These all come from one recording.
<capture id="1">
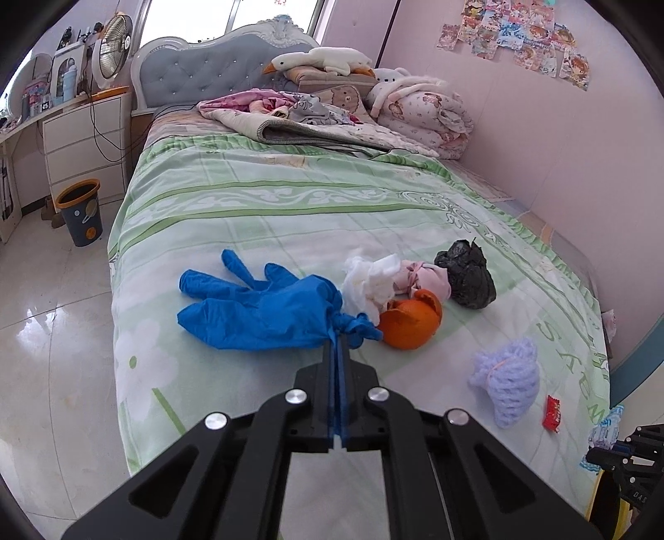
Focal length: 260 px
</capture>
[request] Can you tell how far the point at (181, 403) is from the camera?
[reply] 4.5 inches.
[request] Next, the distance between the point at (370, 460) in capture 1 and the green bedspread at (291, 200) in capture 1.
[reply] 12.7 inches.
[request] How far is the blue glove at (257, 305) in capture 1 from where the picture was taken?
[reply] 6.1 inches.
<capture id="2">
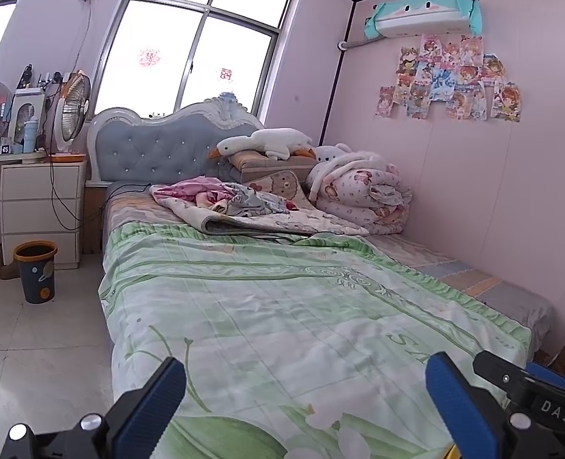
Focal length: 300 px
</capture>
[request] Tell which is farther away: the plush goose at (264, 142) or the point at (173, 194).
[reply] The plush goose at (264, 142).
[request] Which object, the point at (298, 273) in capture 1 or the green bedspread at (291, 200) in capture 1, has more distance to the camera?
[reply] The green bedspread at (291, 200) in capture 1.
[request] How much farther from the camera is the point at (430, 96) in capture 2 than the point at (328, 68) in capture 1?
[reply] 27.0 inches.
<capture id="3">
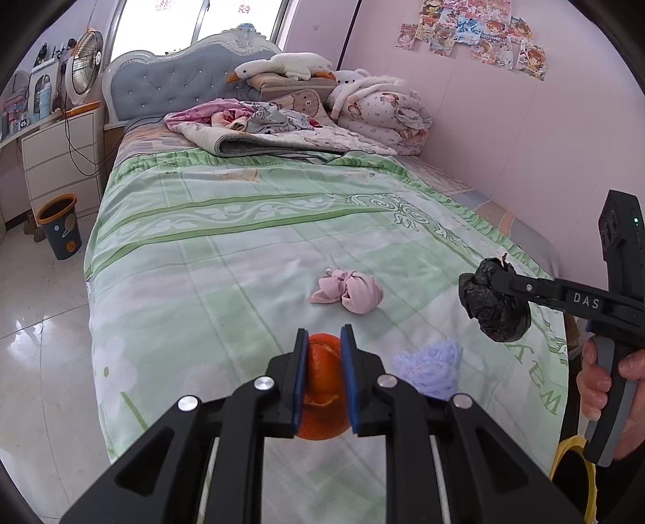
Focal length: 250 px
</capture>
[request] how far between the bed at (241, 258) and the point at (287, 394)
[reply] 9.4 inches.
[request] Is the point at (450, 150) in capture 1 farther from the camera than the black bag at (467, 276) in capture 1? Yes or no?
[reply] Yes.
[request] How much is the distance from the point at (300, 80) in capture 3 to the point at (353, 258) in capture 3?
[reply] 62.8 inches.
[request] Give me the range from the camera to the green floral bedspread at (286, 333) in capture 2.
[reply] 19.0 inches.
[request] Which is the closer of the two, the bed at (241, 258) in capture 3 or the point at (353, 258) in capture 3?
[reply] The bed at (241, 258) in capture 3.
